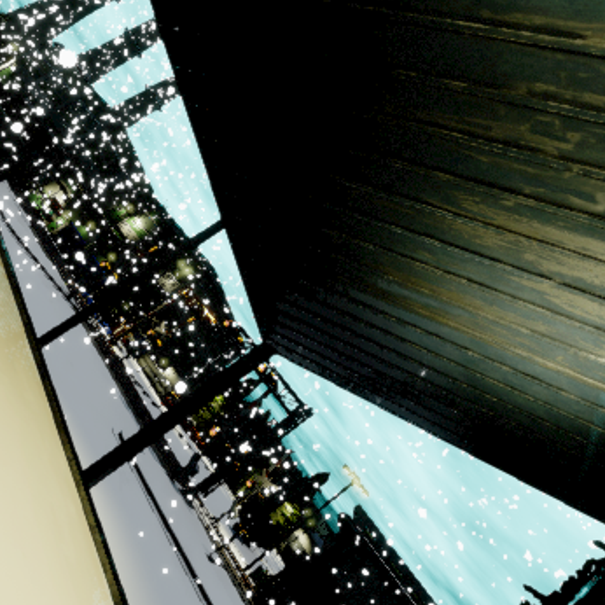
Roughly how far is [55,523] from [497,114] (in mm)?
3865

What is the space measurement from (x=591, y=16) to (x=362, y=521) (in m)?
54.7

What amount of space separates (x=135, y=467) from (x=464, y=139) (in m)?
23.3

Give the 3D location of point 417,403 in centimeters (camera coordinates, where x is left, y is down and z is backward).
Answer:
(-172, 150, -940)

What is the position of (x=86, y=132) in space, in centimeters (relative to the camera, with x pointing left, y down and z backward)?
(2702, -2142, -6484)

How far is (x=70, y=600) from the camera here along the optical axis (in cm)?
142

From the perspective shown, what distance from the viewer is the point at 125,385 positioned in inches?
1602

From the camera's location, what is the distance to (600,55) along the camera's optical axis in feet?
11.3

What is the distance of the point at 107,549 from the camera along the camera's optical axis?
180 centimetres

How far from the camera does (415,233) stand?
578cm

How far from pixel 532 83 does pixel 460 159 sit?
3.09 ft

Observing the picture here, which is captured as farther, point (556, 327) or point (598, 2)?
point (556, 327)

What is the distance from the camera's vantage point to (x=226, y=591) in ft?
95.6

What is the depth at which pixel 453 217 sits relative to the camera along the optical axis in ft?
17.4

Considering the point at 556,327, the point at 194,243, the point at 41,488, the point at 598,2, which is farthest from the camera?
the point at 194,243

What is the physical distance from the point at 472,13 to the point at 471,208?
1.87 m

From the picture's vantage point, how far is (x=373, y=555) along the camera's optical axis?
5186 centimetres

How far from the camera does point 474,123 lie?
4.29 meters

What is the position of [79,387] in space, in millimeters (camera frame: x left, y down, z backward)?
(9808, 3610, -23902)

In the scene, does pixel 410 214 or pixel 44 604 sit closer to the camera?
pixel 44 604

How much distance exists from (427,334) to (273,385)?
30292 mm

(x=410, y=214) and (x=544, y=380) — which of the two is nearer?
(x=410, y=214)

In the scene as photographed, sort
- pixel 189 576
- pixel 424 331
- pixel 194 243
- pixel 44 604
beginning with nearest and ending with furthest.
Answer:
pixel 44 604, pixel 424 331, pixel 194 243, pixel 189 576
